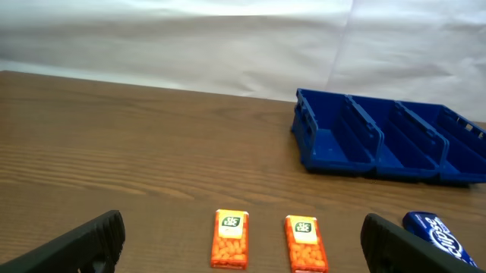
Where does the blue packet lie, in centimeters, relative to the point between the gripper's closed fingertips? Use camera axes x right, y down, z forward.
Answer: [22.0, 6.7, 19.4]
